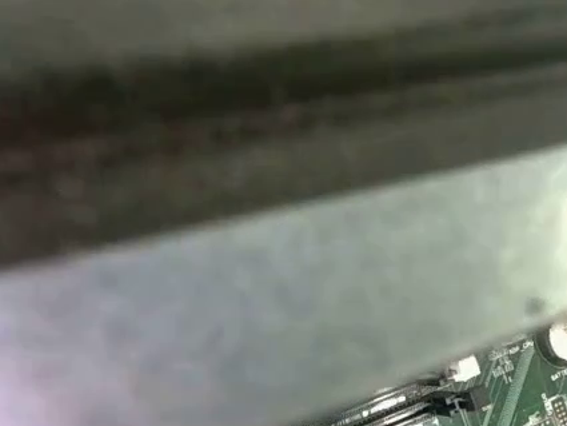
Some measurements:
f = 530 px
Question: From where this photo was taken, how far away is the point at (435, 421)?
A: 16.8 cm B: 23.8 cm C: 33.7 cm D: 47.8 cm
Answer: A

Question: For this image, determine the depth of the point at (435, 398).
A: 16.7 cm B: 32.9 cm C: 23.4 cm
Answer: A

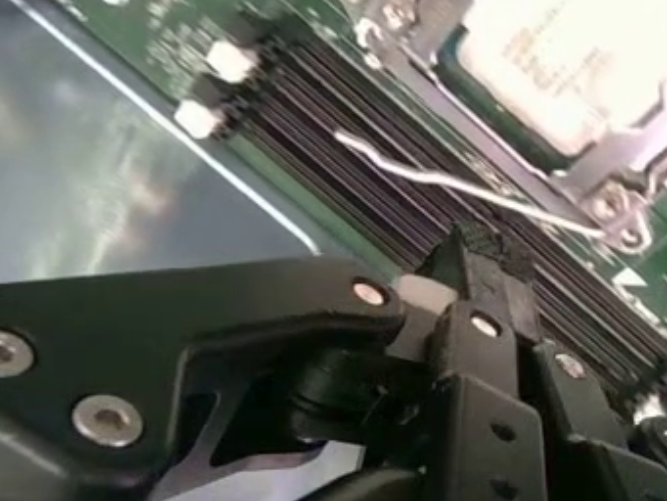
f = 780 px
Question: From where this photo was taken, how far away is the point at (531, 30)?
A: 17.3 cm B: 8.4 cm
Answer: A

Question: For this image, determine the depth of the point at (79, 87).
A: 22.1 cm B: 14.9 cm
Answer: A

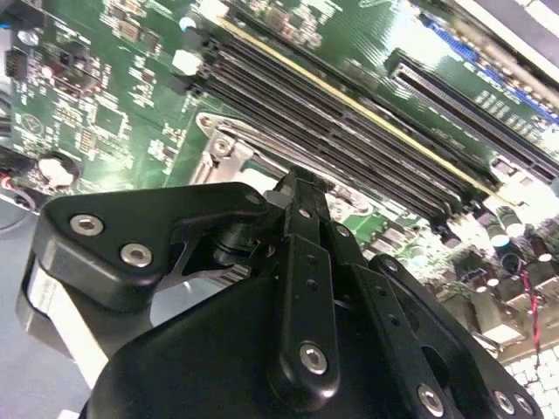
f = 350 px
Question: From where this photo was taken, how far away is the point at (411, 162)?
A: 16.3 cm B: 9.4 cm C: 5.4 cm D: 28.4 cm
Answer: A

Question: For this image, determine the depth of the point at (517, 312).
A: 33.2 cm B: 19.7 cm C: 11.7 cm D: 56.0 cm
Answer: B

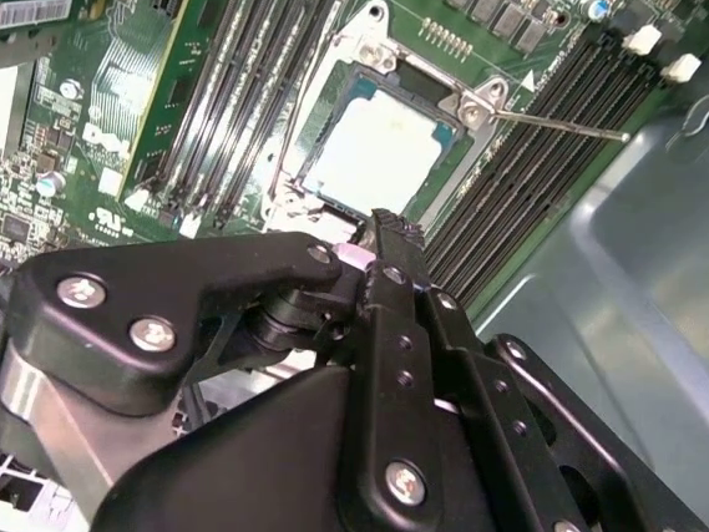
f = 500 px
Question: From where this photo was taken, how far away is the point at (677, 209)?
A: 17.9 cm B: 38.5 cm
Answer: A

Question: For this image, determine the depth of the point at (105, 283).
A: 10.8 cm B: 7.2 cm C: 24.4 cm D: 16.2 cm
Answer: B

